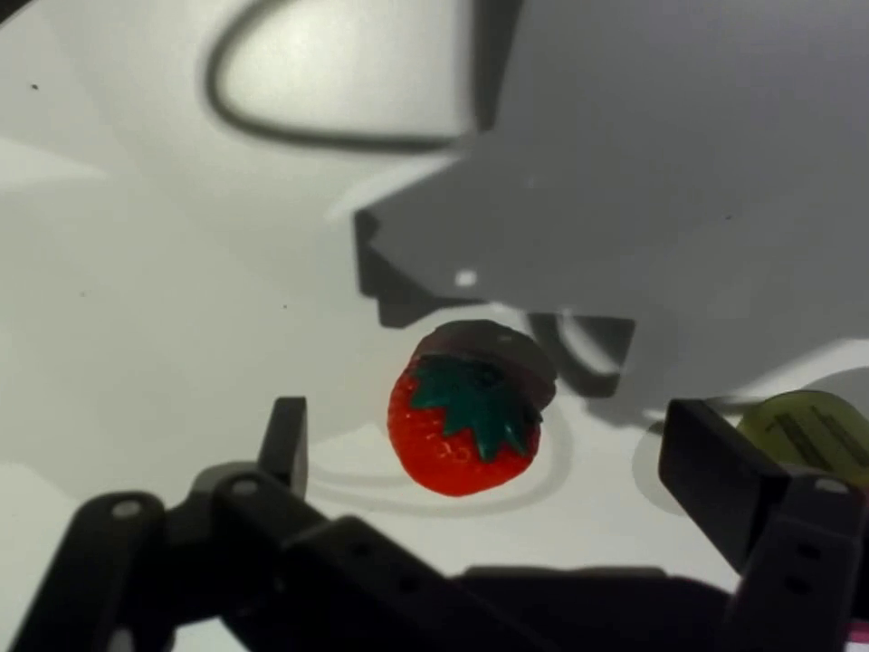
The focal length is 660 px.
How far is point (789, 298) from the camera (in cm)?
19.0
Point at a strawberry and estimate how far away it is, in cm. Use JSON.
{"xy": [462, 410], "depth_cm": 18.4}
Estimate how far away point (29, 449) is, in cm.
26.6
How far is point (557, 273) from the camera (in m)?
0.196
